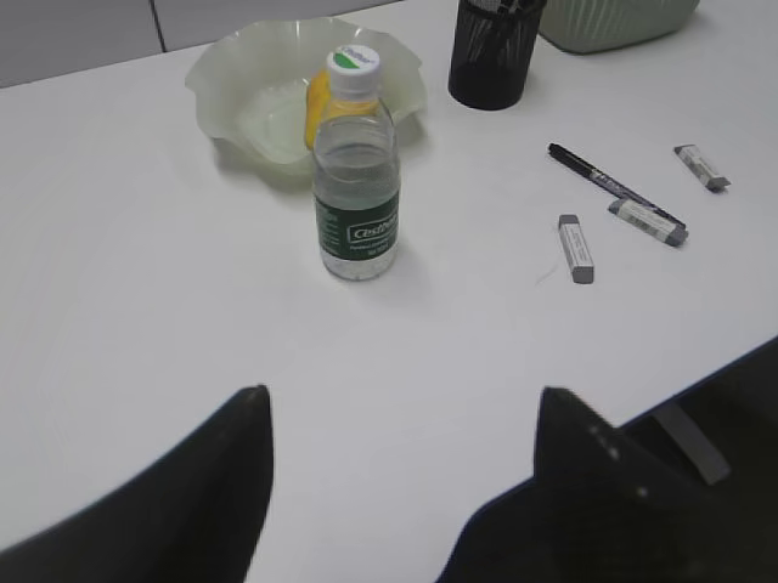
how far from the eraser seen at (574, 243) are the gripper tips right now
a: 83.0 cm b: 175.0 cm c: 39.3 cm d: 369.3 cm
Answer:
c
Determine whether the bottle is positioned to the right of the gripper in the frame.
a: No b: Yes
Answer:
a
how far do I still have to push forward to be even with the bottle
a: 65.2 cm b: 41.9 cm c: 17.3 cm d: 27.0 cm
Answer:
d
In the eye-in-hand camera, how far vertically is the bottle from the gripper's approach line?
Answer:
up by 1.5 cm
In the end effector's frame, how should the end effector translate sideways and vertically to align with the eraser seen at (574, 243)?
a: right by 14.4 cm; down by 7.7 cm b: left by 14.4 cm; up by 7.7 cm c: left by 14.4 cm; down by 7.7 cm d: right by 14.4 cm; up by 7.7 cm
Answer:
a
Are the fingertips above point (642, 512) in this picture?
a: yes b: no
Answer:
a
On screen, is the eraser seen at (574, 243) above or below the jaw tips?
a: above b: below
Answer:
a
